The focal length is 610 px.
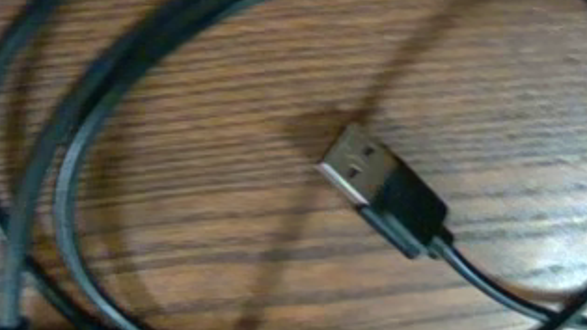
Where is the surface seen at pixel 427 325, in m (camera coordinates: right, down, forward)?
(0.032, 0.039, 0.142)

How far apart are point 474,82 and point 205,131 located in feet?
0.187

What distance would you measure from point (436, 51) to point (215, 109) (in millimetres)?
47

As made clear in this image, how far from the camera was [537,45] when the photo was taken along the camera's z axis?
127 millimetres

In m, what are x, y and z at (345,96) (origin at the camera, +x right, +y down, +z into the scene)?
(0.011, -0.014, 0.127)

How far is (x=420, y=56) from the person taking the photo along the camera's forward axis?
0.413ft

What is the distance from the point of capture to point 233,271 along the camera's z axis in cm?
13.4

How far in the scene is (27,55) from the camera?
0.121m

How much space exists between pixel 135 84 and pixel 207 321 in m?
0.053

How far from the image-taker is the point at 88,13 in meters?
0.120

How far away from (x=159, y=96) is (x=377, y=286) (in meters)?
0.062

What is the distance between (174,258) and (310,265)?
29 mm

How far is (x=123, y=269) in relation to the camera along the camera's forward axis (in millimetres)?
132

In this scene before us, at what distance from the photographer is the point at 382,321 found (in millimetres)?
140

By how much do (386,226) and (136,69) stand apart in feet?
0.189

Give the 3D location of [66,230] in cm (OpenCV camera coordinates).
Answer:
(-4.4, 1.3, 12.7)

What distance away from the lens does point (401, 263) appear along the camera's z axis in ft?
0.449

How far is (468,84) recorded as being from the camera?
128 mm
